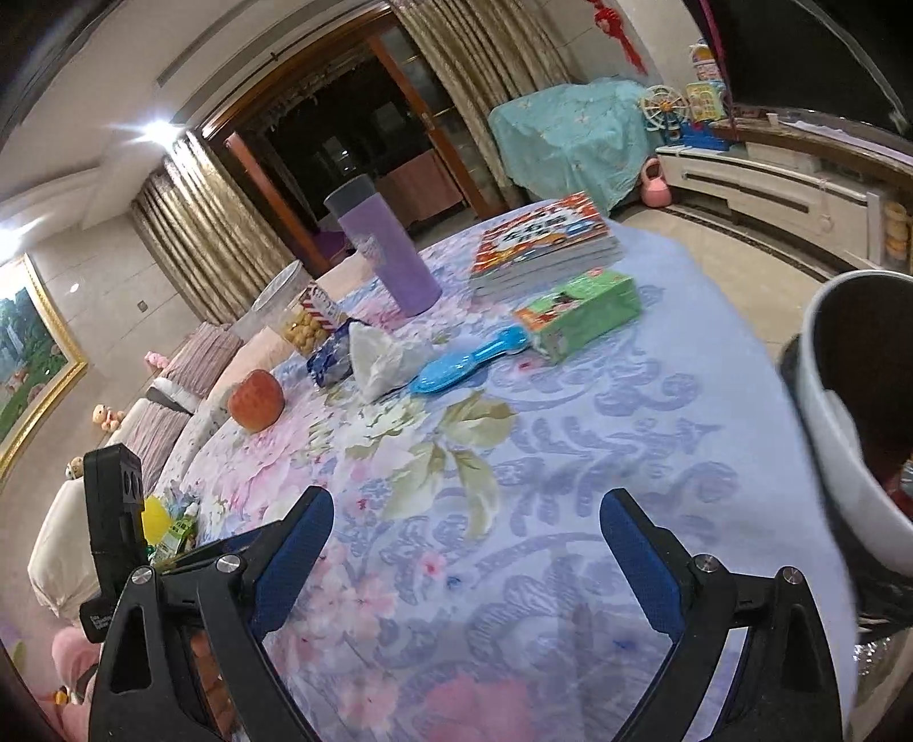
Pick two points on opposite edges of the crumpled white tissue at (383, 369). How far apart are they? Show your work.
Physical span ≈ 6.3 cm
Edge pixels: (375, 401), (393, 336)
Apparent span = sqrt((393 - 375)^2 + (401 - 336)^2) = 67 px
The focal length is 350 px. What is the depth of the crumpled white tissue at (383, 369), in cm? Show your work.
Distance = focal length * physical span / apparent span = 350 * 6.3 / 67 = 32.9 cm
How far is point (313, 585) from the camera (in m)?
0.203
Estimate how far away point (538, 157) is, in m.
1.591
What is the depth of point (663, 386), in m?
0.172
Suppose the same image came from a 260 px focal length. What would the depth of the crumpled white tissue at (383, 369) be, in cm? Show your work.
Distance = focal length * physical span / apparent span = 260 * 6.3 / 67 = 24.4 cm
